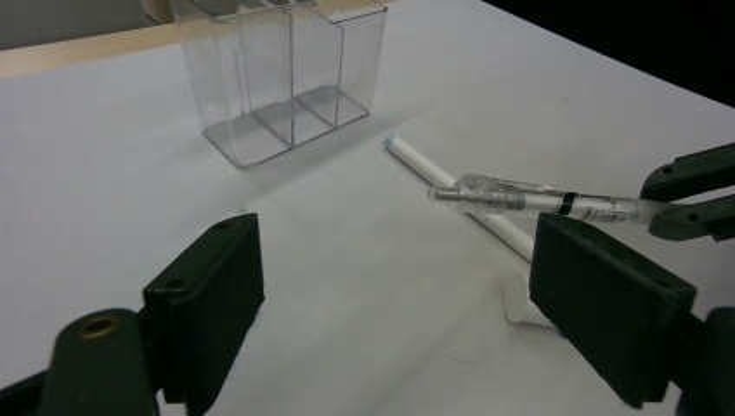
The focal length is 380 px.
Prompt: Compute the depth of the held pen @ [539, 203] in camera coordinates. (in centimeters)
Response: ~14.4cm

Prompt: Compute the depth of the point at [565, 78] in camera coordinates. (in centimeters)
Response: ~41.9cm

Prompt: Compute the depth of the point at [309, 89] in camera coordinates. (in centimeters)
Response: ~25.2cm

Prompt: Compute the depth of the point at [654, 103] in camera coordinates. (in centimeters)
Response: ~40.5cm

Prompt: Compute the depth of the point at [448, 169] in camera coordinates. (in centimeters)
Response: ~28.6cm

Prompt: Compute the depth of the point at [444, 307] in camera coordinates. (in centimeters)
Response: ~20.5cm

